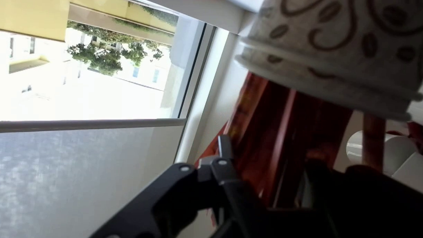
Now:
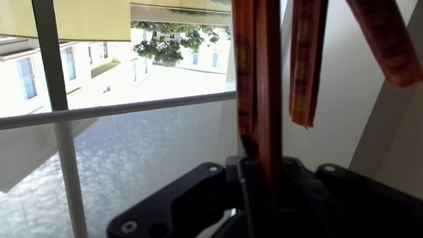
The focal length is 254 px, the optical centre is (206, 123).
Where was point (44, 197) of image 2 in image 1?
out of view
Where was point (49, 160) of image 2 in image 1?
out of view
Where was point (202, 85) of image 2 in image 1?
[140, 99]
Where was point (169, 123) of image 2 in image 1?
[96, 136]
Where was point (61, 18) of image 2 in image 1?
out of view
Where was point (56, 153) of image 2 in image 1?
out of view
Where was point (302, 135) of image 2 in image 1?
hidden
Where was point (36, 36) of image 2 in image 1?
out of view
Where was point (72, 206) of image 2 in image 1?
out of view
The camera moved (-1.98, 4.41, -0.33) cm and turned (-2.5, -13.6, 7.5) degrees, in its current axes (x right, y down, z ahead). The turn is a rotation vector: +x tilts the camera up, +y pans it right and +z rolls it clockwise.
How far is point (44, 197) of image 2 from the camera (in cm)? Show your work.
In image 1: out of view, so can't triangulate
Estimated depth ~ 94.0 cm
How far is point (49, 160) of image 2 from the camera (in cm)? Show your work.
In image 1: out of view, so can't triangulate
Estimated depth ~ 88.9 cm
